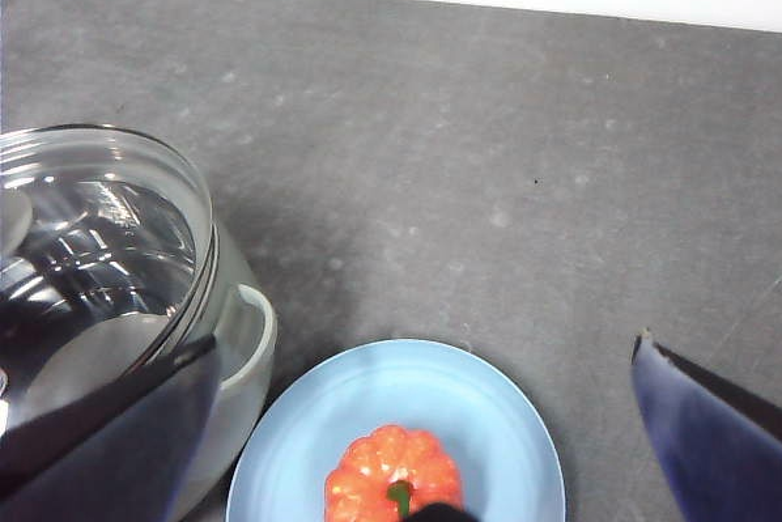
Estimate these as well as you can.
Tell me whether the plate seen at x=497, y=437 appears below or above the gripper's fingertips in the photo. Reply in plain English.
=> In the photo, the plate seen at x=497, y=437 is below the gripper's fingertips.
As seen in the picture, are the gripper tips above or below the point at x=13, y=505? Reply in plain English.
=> The gripper tips appear above the point at x=13, y=505 in the picture.
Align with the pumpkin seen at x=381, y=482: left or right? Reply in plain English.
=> In this image, the pumpkin seen at x=381, y=482 sits on the gripper's left.
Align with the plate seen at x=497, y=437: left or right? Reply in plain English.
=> In this image, the plate seen at x=497, y=437 sits on the gripper's right.
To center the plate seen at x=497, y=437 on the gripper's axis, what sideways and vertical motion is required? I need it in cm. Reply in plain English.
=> To center the plate seen at x=497, y=437 on the tool axis, the gripper moves 4.5 centimeters right and 18.9 centimeters down.
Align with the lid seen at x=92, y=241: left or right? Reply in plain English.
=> In this image, the lid seen at x=92, y=241 sits on the gripper's left.
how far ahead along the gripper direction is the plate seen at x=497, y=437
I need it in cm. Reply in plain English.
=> For the fingertips to be even with the plate seen at x=497, y=437, the arm must advance 19.7 centimeters.
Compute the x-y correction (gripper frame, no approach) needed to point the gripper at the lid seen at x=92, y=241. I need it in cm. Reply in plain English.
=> To center the lid seen at x=92, y=241 on the tool axis, the gripper moves 23.8 centimeters left and 8.2 centimeters down.
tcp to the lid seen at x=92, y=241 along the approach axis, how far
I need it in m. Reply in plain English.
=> Projected onto the approach axis, the distance from the fingertips to the lid seen at x=92, y=241 comes to 0.275 meters.
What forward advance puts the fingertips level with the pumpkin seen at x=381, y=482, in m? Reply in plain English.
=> Along the gripper's pointing direction, the pumpkin seen at x=381, y=482 lies ahead of the fingertips by 0.137 meters.
